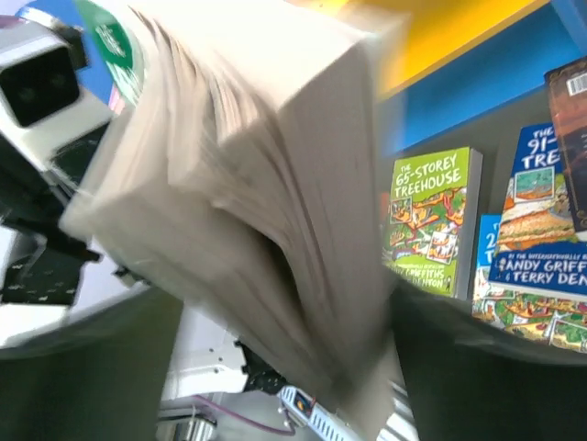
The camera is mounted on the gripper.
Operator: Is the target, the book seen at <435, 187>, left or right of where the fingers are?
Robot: right
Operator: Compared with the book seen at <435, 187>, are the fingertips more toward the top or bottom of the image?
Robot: bottom
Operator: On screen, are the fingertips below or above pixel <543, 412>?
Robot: above
